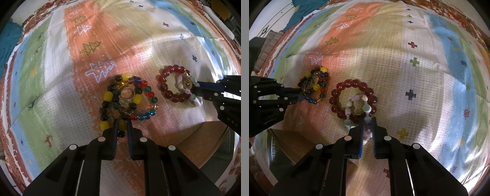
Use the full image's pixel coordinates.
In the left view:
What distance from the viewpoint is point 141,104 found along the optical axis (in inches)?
5.01

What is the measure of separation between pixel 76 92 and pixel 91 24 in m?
0.163

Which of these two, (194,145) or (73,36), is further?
(73,36)

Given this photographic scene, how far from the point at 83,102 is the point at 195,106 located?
184mm

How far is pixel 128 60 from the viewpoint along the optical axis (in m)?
0.129

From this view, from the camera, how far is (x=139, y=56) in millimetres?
132

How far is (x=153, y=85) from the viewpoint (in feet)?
0.432

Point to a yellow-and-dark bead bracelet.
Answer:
[107, 96]

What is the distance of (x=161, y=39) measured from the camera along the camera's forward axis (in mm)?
134

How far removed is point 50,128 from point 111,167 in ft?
0.367

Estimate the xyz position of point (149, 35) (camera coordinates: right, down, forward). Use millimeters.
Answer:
(49, -116, 134)

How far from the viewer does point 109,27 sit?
0.149 metres

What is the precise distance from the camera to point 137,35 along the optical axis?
13.7 centimetres

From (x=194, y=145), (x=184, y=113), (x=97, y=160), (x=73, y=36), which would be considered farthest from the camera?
(x=73, y=36)

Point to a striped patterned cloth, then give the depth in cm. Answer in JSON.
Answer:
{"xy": [50, 84], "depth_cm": 12.4}

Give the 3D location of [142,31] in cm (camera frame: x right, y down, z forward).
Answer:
(3.9, -12.9, 14.0)

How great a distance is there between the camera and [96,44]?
14.3 centimetres

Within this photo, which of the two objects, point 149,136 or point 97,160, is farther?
point 149,136

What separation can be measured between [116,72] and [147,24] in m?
0.142
